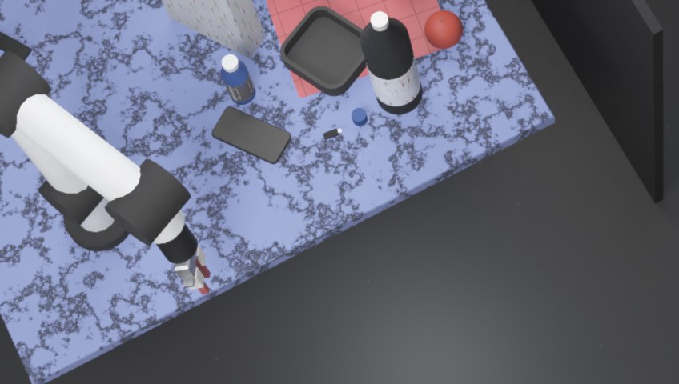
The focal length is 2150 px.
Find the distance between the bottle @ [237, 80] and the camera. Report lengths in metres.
About 3.98 m.
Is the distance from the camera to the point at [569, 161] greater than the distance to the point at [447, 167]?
Yep.
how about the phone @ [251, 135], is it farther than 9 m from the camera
Nope.
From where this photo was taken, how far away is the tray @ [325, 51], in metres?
About 4.09 m.
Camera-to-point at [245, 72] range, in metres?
About 3.99 m.
